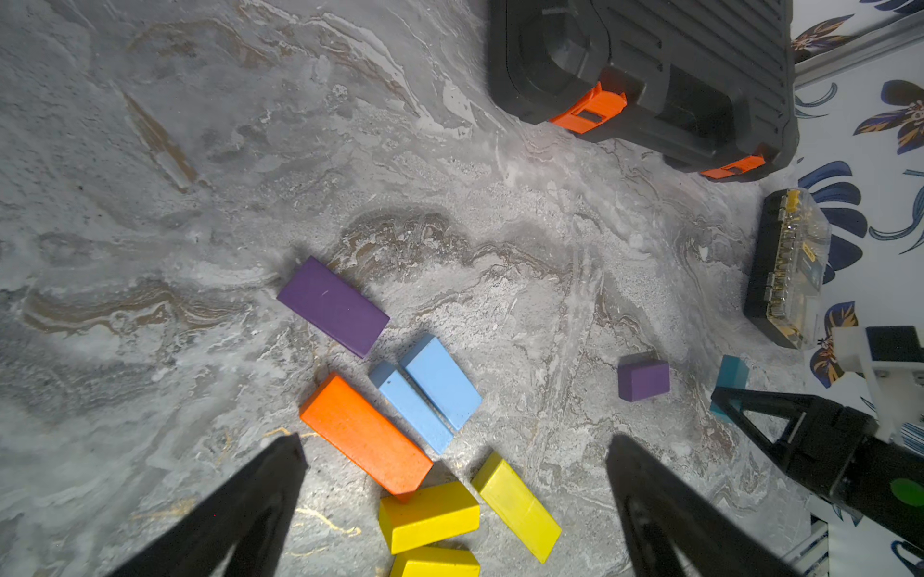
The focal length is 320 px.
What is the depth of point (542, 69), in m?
0.212
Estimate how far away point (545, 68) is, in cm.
21.1
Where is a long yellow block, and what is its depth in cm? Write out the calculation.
Position in the image: (511, 499)
Opposite edges: (503, 520), (533, 495)
Apparent size = sqrt((533 - 503)^2 + (520 - 495)^2) = 39 px
Physical size: about 2.9 cm
Distance from the camera = focal length * physical size / apparent size = 320 * 2.9 / 39 = 23.8 cm
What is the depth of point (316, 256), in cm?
20.1
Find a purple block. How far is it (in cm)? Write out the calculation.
Position in the image: (332, 305)
Opposite edges: (293, 276), (377, 337)
Apparent size = sqrt((377 - 293)^2 + (337 - 276)^2) = 104 px
Physical size: about 5.9 cm
Distance from the camera = focal length * physical size / apparent size = 320 * 5.9 / 104 = 18.2 cm
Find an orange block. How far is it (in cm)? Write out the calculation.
Position in the image: (338, 413)
Opposite edges: (314, 392), (419, 485)
Apparent size = sqrt((419 - 314)^2 + (485 - 392)^2) = 140 px
Physical size: about 8.9 cm
Distance from the camera = focal length * physical size / apparent size = 320 * 8.9 / 140 = 20.3 cm
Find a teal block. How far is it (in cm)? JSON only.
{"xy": [733, 371], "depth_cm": 35.5}
